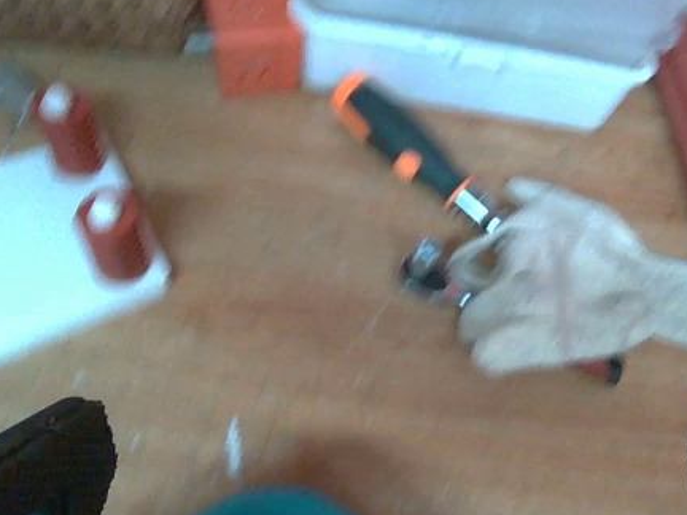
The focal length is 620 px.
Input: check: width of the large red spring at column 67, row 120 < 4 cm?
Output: yes
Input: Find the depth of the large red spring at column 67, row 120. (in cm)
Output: roughly 34.2 cm
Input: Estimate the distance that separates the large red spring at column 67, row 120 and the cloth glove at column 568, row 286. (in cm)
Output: roughly 31.3 cm
